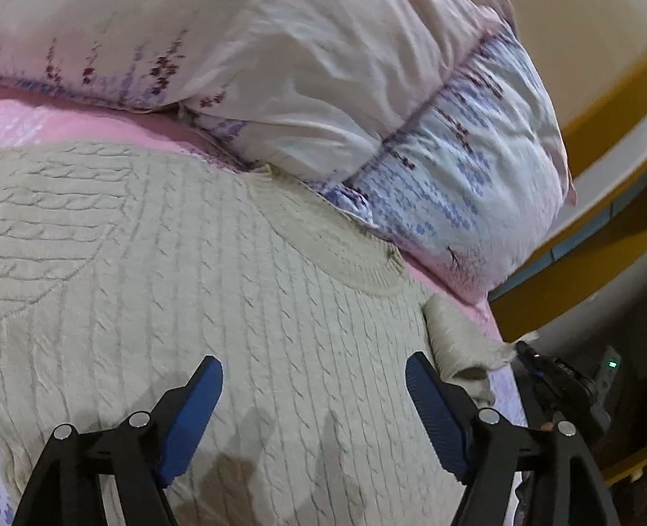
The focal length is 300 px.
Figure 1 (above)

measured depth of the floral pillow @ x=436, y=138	12.4 inches
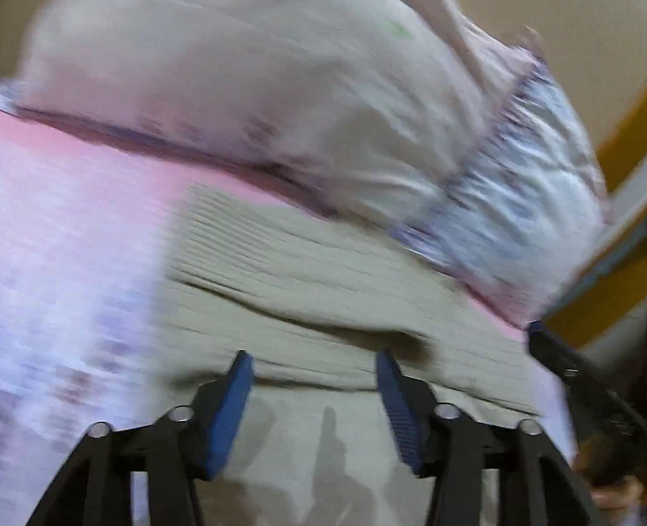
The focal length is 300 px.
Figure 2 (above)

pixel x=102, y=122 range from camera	7.5 inches
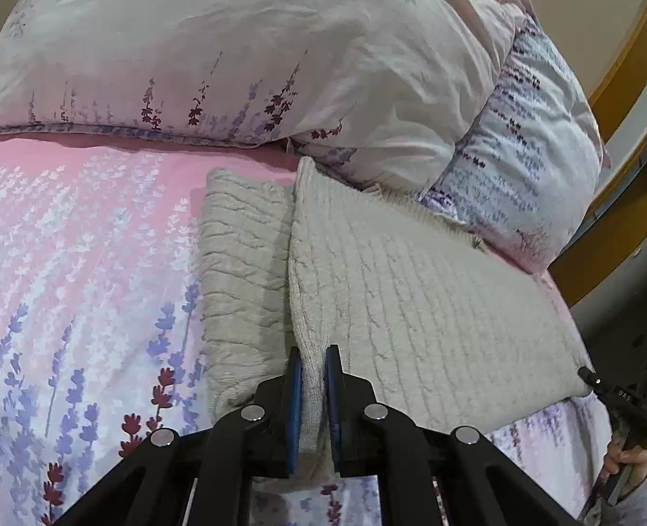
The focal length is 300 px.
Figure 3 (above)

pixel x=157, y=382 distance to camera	4.1 inches
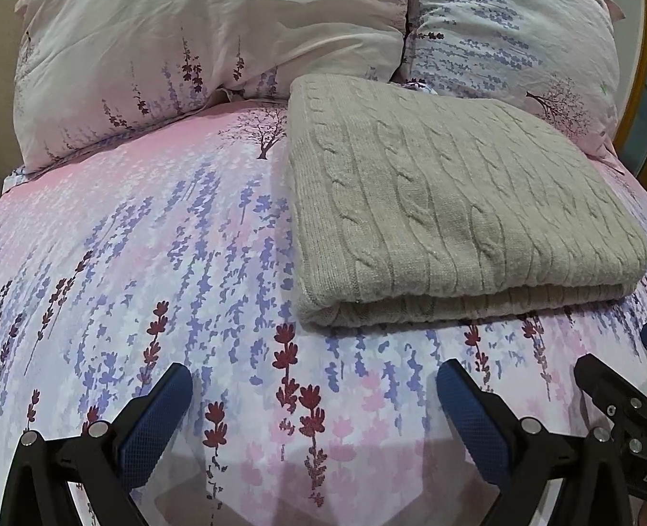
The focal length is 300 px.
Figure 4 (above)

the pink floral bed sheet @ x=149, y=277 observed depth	5.4 inches
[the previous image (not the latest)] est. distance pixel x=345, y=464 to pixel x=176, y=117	9.5 inches
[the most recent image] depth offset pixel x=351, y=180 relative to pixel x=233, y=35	-3.5 inches
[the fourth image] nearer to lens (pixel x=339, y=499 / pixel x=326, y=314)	pixel x=339, y=499
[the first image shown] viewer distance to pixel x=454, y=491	7.7 inches
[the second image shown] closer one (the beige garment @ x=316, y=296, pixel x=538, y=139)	the beige garment @ x=316, y=296
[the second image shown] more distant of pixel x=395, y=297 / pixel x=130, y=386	pixel x=395, y=297
